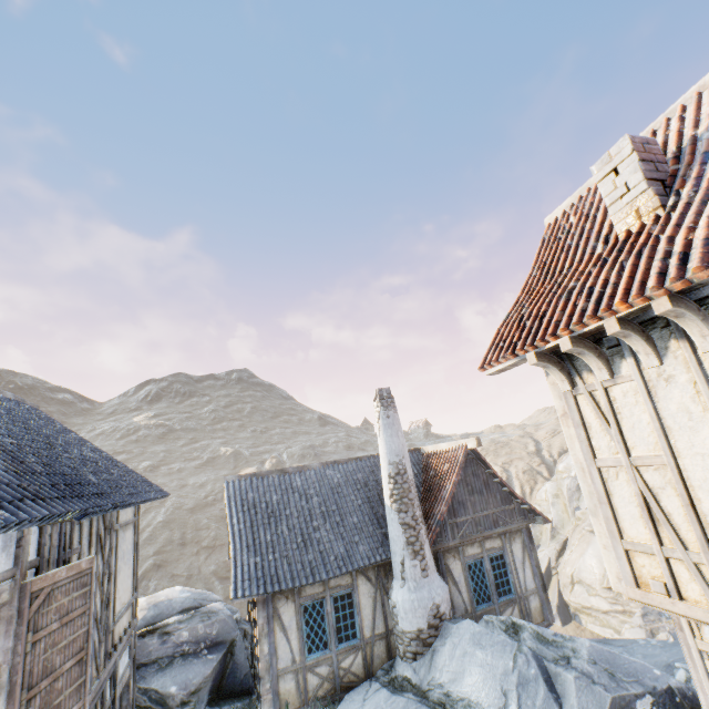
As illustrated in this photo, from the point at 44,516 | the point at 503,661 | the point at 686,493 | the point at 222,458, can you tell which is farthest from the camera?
the point at 222,458

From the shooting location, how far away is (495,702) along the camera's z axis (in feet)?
24.2

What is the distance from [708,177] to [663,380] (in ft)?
7.04

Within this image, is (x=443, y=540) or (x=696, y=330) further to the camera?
(x=443, y=540)

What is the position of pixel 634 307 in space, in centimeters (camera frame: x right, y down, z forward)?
(267, -45, 339)

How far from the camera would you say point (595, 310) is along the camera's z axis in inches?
148

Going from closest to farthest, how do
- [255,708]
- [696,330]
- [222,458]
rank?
1. [696,330]
2. [255,708]
3. [222,458]

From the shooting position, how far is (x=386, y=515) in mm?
11922

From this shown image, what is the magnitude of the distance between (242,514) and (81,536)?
5.98 metres

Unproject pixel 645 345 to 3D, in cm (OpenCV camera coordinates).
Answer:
(298, -10, 363)

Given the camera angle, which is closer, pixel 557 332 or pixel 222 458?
pixel 557 332

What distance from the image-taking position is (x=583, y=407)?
177 inches

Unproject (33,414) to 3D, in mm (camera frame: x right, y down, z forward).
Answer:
(-8001, 1506, 8844)

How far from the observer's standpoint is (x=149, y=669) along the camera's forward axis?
9484 millimetres

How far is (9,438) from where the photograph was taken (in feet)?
15.4

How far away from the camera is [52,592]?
403 cm

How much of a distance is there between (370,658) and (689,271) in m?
11.8

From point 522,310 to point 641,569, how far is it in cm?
355

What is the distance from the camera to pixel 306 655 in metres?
9.49

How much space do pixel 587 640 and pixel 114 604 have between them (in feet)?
32.4

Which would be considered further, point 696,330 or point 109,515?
point 109,515

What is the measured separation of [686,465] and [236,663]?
12.5 metres

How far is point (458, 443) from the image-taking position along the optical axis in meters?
12.5
